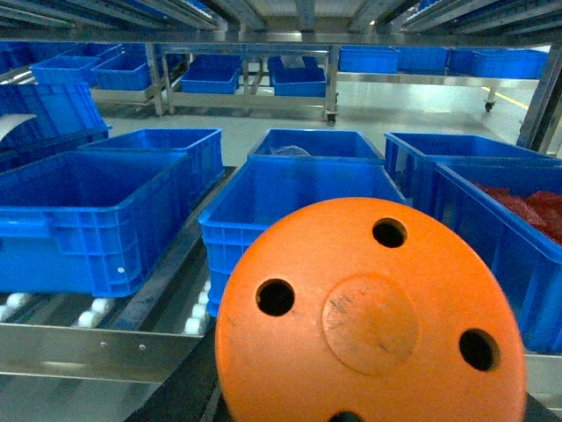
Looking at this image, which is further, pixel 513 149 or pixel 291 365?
pixel 513 149

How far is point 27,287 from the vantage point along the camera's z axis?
0.58m

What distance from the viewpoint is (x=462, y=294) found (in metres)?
0.07

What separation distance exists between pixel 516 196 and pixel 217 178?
0.89 m

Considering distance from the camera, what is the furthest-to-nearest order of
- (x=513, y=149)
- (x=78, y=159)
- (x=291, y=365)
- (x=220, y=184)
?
(x=220, y=184), (x=513, y=149), (x=78, y=159), (x=291, y=365)

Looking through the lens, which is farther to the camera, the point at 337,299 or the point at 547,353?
the point at 547,353

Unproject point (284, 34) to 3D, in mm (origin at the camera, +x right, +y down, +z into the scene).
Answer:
(-7, -561, 1065)

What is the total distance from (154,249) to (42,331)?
22.7 centimetres

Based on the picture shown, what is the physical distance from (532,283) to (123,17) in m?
1.02

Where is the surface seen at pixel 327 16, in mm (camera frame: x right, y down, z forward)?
(118, -589, 1016)

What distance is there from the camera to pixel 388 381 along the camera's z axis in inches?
2.63

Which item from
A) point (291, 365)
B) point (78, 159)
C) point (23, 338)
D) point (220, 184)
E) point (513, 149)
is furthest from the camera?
point (220, 184)

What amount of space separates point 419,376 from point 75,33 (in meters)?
1.38

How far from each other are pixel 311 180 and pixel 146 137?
2.494 ft

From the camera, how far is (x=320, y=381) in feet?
0.22

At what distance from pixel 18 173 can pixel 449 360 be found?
0.88 metres

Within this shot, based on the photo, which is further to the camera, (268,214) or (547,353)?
(268,214)

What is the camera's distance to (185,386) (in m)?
0.07

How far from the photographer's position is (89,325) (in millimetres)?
535

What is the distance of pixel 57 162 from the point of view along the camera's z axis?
838 mm

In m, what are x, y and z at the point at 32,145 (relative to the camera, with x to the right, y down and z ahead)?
(-0.680, -0.197, 0.937)

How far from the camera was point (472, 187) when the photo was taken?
671mm

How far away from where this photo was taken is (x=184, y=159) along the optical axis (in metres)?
0.86
